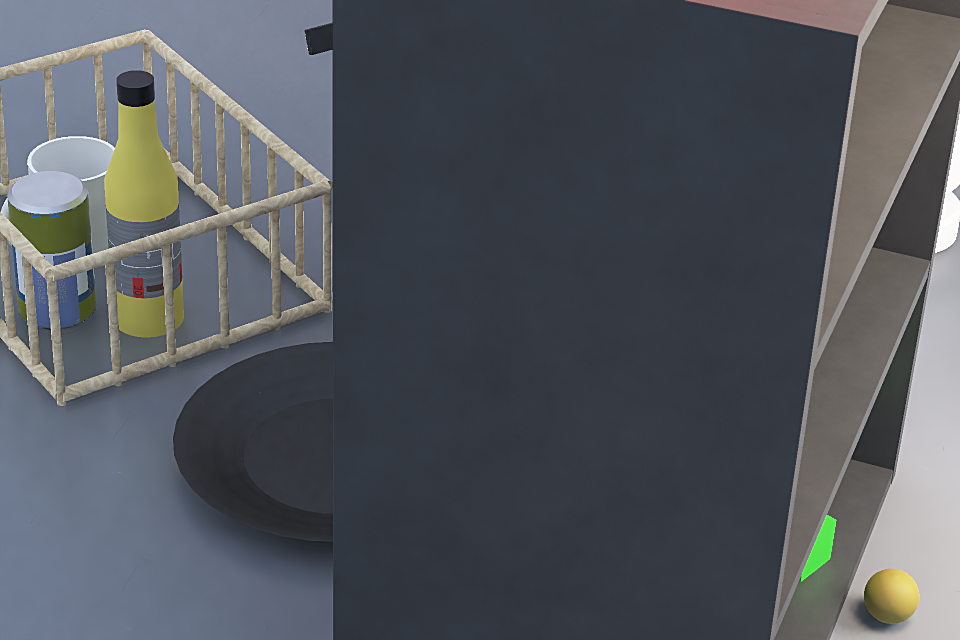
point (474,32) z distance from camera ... 1.17 m
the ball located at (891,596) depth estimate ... 1.61 m
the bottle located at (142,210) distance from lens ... 1.83 m
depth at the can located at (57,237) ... 1.85 m
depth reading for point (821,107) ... 1.12 m
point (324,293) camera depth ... 1.93 m
